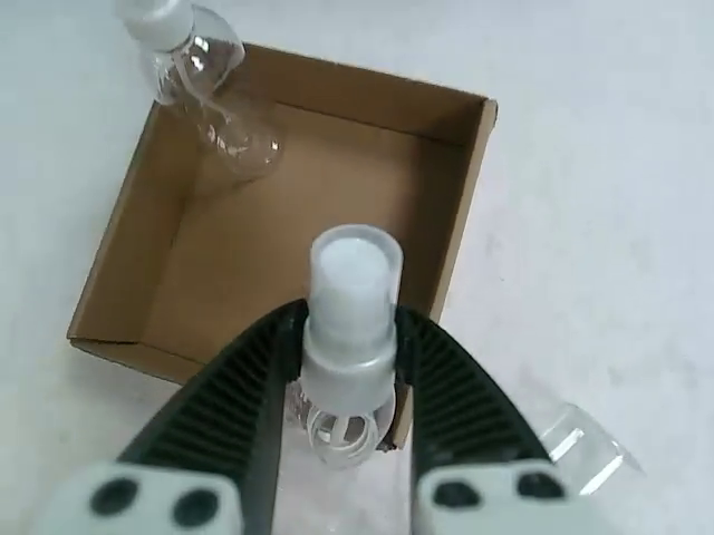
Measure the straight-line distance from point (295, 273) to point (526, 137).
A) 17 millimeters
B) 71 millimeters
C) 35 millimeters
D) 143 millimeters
D
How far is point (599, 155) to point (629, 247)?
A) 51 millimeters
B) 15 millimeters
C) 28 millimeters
A
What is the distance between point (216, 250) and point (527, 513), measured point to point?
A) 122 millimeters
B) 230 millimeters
B
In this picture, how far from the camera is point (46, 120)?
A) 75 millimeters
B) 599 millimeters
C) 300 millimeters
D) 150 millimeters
C
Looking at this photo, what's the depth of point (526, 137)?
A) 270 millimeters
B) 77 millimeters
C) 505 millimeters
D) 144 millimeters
A
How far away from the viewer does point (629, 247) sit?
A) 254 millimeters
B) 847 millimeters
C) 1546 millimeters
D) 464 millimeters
A
